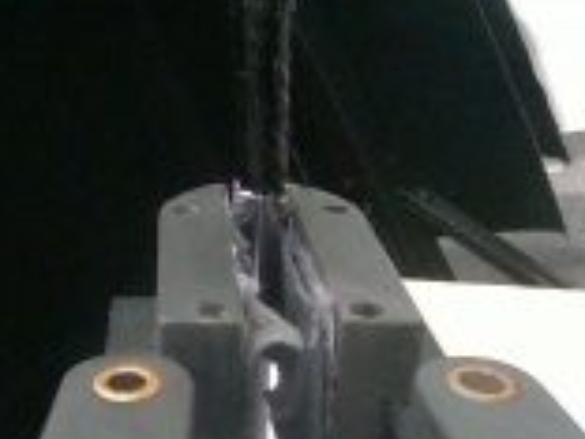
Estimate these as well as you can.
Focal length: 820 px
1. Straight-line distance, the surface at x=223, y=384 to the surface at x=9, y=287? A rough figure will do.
~1198 mm
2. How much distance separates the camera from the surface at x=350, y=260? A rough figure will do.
I'd say 91 mm.
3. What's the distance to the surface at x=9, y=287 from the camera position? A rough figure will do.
The camera is 1197 mm from the surface at x=9, y=287.
